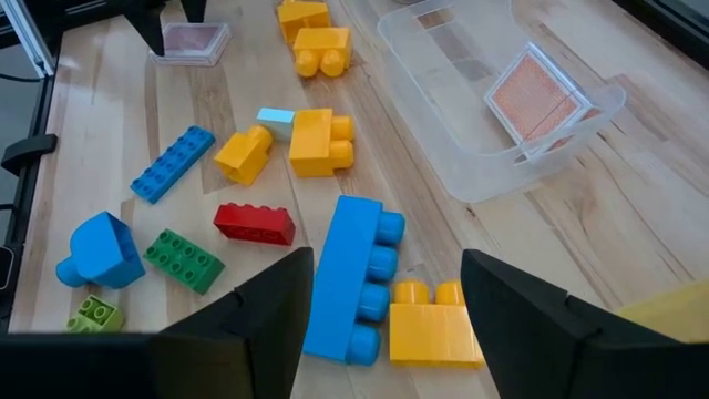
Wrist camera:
Along the approach direction, how far must the gripper still advance to reach the long blue plastic brick at (183, 153)? I need it in cm. Answer in a sentence.
Answer:
The fingertips would draw level with the long blue plastic brick at (183, 153) after a forward move of 27.9 cm.
Distance, please: fingertips to the yellow brick at (242, 156). I need it in cm. Answer in a sentence.
Answer:
From the fingertips, the distance to the yellow brick at (242, 156) comes to 27.3 cm.
If you want to line up with the long blue plastic brick at (183, 153), is it a left or a right move? Answer in a sentence.
Answer:
Aligning the TCP with the long blue plastic brick at (183, 153) requires a shift to the left.
